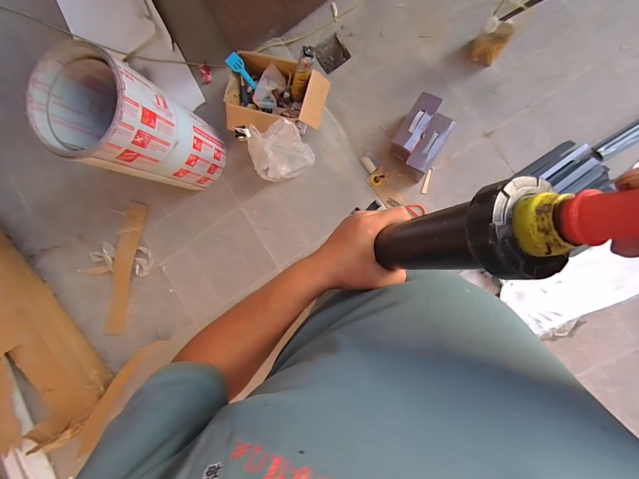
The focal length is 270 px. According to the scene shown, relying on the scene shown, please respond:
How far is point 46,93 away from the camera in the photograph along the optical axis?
96.1cm

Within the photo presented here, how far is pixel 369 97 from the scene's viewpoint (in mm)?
1398

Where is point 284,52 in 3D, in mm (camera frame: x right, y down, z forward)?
(-190, -1011, 1464)

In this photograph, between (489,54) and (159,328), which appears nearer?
(489,54)

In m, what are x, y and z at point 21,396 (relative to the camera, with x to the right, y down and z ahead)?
(-1.898, 0.998, 1.725)

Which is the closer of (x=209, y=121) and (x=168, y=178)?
(x=168, y=178)

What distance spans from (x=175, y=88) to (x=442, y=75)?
4.561 feet

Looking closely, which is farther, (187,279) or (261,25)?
(187,279)

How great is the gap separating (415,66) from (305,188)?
80.5cm

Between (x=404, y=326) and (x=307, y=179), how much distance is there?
1.228m

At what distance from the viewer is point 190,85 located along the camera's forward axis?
4.866 feet

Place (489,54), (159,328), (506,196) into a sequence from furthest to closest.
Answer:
(159,328) → (489,54) → (506,196)

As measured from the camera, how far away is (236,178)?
1466 mm

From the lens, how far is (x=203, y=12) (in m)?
1.441

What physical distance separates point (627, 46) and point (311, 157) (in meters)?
1.465

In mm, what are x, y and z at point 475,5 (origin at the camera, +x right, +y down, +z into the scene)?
(756, -1133, 1315)

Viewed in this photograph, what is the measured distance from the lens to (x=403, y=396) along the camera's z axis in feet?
0.540

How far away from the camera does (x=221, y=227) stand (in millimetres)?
1524

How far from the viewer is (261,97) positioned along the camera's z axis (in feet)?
4.352

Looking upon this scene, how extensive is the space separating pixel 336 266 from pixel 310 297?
0.166 feet

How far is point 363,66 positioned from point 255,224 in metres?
1.004

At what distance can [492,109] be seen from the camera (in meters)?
1.303

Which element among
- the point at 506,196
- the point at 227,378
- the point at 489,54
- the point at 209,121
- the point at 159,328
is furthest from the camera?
the point at 159,328
